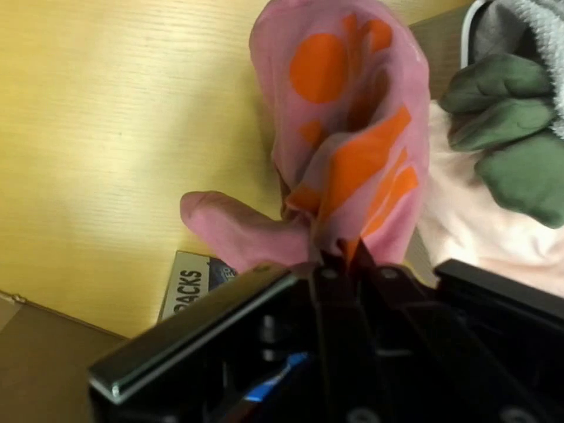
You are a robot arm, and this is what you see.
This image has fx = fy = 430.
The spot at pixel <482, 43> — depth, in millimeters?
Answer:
The depth is 319 mm.
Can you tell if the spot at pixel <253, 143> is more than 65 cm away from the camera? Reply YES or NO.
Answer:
NO
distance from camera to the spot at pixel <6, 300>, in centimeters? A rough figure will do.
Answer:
49 cm or so.
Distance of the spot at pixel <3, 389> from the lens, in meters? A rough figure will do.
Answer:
0.39 m or so.
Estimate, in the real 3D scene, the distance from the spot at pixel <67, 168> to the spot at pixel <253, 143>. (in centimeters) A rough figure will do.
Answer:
21 cm or so.
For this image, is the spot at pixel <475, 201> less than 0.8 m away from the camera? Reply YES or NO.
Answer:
YES
